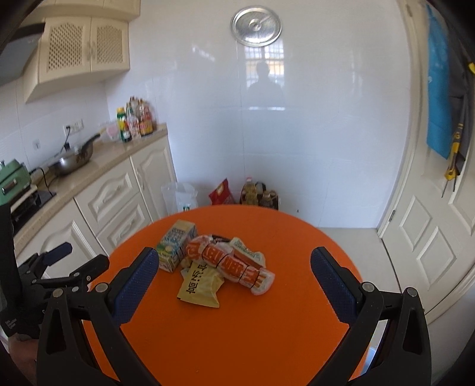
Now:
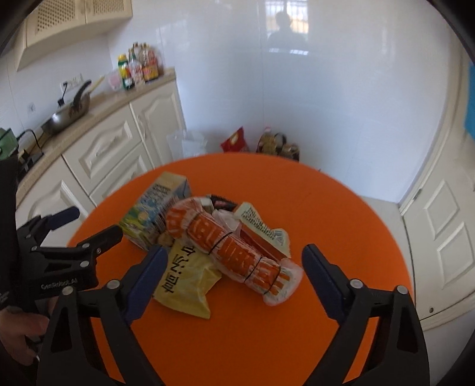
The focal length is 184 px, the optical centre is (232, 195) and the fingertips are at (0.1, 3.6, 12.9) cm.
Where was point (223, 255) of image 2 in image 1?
[225, 266]
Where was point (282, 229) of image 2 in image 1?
[259, 252]
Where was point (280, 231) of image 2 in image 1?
[258, 253]
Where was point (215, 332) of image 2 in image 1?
[223, 315]
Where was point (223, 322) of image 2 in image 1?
[227, 308]
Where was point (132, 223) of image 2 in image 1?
[162, 253]
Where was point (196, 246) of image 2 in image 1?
[208, 263]
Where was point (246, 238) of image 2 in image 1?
[237, 257]
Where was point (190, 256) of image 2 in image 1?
[204, 270]
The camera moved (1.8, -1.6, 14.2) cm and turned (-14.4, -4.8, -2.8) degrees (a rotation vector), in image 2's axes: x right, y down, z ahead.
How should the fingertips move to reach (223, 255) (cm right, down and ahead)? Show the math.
Same point in image 1: (225, 266)
Lens distortion: too large to triangulate
Depth by eye ≈ 17.3 cm
Right of the camera ≈ -0.9 cm
Down from the camera ≈ 5.9 cm
Offset = (right, down, depth) − fingertips = (-0.9, 5.9, 17.3) − (0.1, 3.6, 12.9) = (-1.0, 2.3, 4.4) cm
Between the fingers? no
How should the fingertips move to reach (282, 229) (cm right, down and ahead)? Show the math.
Same point in image 1: (259, 252)
Lens distortion: too large to triangulate
Depth by eye ≈ 21.8 cm
Right of the camera ≈ 6.1 cm
Down from the camera ≈ 4.3 cm
Offset = (right, down, depth) − fingertips = (6.1, 4.3, 21.8) − (0.1, 3.6, 12.9) = (6.0, 0.7, 8.9) cm
Between the fingers? no
